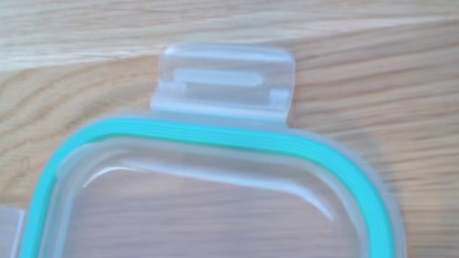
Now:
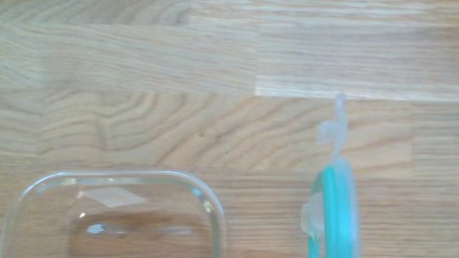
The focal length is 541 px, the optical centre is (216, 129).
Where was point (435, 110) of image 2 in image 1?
[226, 64]
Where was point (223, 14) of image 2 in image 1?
out of view
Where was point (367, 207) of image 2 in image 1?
[113, 252]
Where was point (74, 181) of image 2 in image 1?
out of view
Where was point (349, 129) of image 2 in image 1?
[96, 113]
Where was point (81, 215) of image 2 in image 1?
out of view
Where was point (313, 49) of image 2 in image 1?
out of view
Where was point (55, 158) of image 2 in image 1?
out of view
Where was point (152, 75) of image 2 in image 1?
out of view
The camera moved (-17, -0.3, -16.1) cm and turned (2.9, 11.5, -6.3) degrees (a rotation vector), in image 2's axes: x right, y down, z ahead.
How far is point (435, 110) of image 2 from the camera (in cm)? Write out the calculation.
Same point in image 1: (226, 64)
Lens distortion: small
Corrected for the turn = (226, 64) rotated by (-2.9, -11.5, 6.3) degrees = (122, 86)
Shift in x = 122 - 435 = -313 px
Pixels from centre = 122 - 216 = -94 px
Depth = (focal length · move right - pixels from centre · move ahead) / shift = (541 · (-17) - (-94) · (-16.1)) / (-313) = (-9197 - 1513.4) / (-313) = -10710.4 / (-313) = 34.2 cm
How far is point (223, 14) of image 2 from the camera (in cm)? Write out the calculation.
Same point in image 1: out of view, so can't triangulate
Depth by eye ≈ 38.7 cm
